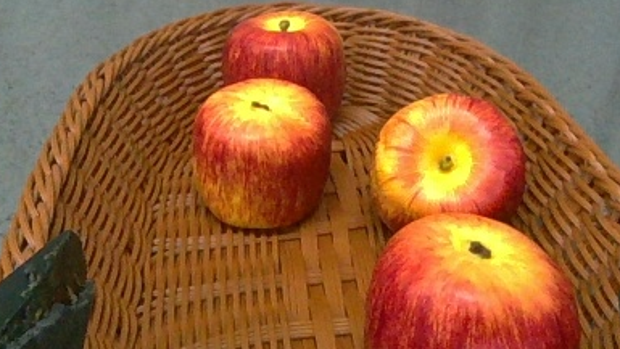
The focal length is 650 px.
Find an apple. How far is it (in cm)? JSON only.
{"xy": [472, 333], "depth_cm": 18.7}
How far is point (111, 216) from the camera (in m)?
0.29
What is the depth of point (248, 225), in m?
0.30
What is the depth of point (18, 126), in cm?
41.4
